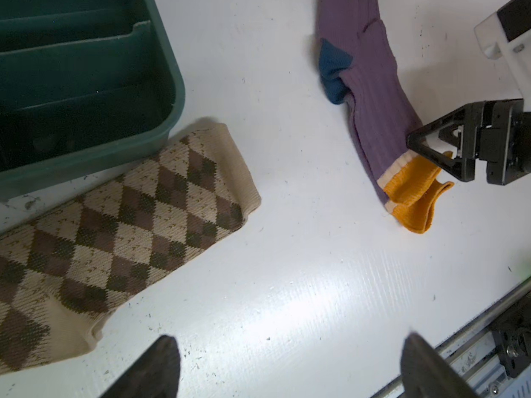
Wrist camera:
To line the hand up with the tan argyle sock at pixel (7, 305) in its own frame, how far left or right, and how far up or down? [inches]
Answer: Left by 7.3 inches and down by 2.3 inches
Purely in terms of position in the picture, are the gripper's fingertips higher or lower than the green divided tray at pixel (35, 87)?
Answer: Lower
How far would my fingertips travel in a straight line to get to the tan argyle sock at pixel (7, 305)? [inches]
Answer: Approximately 8.2 inches
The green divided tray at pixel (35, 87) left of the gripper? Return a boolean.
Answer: True
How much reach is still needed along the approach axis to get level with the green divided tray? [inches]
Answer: Approximately 5.2 inches
